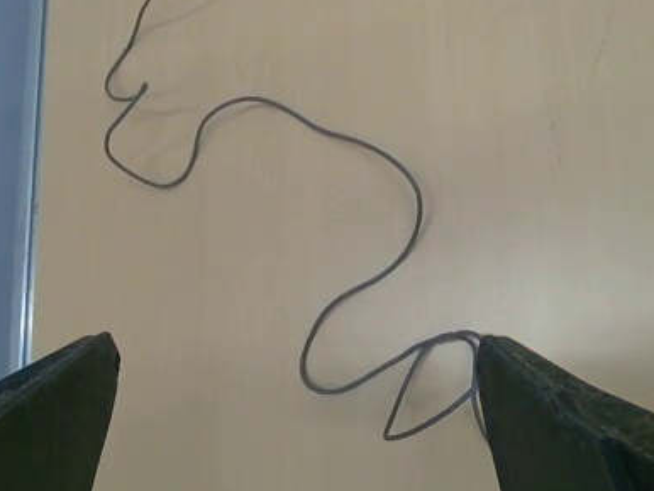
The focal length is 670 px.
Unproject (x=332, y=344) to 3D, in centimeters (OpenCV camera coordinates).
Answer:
(0.2, 4.0, 26.8)

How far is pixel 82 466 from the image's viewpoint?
0.419ft

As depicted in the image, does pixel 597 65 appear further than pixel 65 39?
No

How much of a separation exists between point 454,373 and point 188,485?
0.421 feet

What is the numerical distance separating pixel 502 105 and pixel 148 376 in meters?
0.19

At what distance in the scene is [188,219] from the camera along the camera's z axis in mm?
306

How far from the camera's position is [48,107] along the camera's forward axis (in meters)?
0.35

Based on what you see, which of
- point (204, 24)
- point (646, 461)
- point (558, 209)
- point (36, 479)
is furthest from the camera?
point (204, 24)

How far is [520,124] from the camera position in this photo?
0.25 meters

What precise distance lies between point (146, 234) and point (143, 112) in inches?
2.41

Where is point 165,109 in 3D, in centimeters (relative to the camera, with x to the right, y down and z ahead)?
(-7.8, -6.5, 32.2)

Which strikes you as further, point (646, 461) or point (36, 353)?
point (36, 353)

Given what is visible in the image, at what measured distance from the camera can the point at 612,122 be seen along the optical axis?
0.24 m

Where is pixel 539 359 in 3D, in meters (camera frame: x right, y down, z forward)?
(0.039, 0.021, 0.122)

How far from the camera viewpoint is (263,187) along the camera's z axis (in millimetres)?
293

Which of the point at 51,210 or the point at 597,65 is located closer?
the point at 597,65

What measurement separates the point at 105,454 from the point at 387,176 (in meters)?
0.18

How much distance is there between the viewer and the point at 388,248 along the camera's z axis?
0.27 meters

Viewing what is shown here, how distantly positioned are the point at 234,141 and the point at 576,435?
23.5cm

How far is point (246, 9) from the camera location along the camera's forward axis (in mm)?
311

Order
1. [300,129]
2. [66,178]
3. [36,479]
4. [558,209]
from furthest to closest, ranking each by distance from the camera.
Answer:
[66,178], [300,129], [558,209], [36,479]

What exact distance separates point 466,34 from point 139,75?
162mm

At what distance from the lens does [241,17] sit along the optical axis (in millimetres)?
311
